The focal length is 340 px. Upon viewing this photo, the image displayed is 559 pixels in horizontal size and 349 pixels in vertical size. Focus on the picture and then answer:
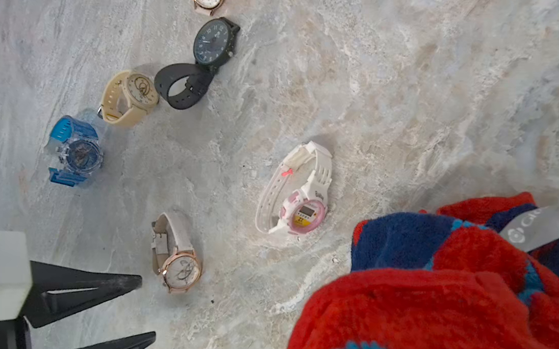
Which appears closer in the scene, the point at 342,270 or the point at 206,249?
the point at 342,270

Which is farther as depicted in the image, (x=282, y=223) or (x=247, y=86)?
(x=247, y=86)

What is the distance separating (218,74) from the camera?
0.33m

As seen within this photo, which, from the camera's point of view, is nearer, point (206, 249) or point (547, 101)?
point (547, 101)

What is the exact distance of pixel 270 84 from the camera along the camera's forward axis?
11.42 inches

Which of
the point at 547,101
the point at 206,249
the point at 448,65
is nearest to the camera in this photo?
the point at 547,101

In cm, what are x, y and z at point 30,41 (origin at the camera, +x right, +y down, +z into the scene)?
(-34.1, -17.1, 57.7)

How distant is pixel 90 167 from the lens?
40.8 centimetres

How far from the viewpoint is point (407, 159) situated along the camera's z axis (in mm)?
210

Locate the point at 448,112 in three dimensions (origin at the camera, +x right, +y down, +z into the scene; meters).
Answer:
(0.103, -0.035, 0.199)

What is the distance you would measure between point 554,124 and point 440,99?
6.4cm

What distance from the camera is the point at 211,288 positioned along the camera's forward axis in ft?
0.96

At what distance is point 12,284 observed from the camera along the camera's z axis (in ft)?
0.57

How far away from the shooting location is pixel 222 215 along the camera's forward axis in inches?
11.75

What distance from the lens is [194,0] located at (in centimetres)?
33.7

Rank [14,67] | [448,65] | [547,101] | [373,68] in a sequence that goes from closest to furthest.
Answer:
[547,101] → [448,65] → [373,68] → [14,67]

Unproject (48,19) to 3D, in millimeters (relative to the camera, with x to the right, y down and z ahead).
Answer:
(-303, -192, 552)

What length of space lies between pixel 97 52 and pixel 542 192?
47.4cm

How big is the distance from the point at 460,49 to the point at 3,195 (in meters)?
0.62

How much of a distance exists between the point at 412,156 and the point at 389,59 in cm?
6.5

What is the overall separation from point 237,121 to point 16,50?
47.3 centimetres

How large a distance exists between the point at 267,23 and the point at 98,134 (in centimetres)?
23.9

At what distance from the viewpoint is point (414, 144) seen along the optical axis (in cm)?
20.9
